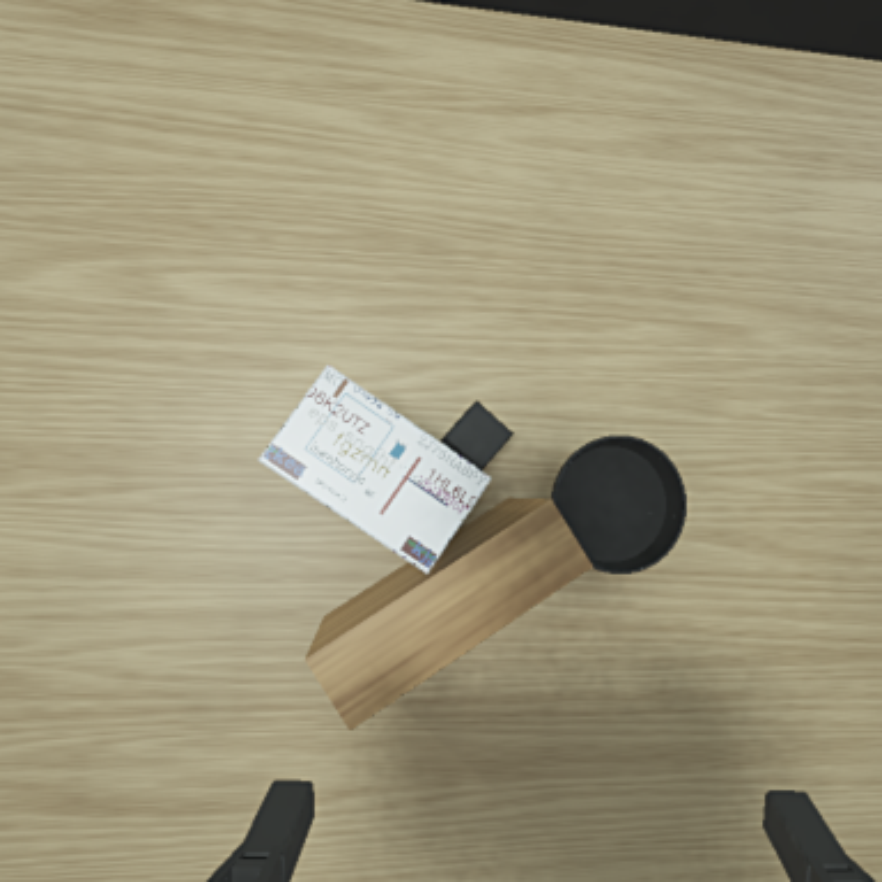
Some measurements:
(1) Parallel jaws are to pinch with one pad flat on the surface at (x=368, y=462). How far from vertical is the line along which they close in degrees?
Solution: About 0°.
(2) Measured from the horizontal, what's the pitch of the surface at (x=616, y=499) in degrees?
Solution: About 0°.
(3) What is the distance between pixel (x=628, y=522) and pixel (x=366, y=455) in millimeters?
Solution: About 204 mm.
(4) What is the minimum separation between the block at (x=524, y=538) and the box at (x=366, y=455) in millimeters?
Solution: About 6 mm.
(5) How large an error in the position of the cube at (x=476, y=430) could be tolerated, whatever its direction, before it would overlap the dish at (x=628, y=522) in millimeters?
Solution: About 33 mm.
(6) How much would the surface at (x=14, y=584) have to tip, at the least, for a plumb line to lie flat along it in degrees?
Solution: About 90°.
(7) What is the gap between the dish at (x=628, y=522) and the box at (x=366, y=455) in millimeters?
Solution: About 53 mm.
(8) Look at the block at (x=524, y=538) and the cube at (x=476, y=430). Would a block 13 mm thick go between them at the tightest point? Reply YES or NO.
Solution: YES.
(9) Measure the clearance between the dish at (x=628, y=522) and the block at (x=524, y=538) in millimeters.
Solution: About 10 mm.
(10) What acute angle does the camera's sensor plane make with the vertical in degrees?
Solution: About 84°.
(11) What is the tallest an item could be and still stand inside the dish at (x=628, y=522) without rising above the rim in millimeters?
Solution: About 18 mm.
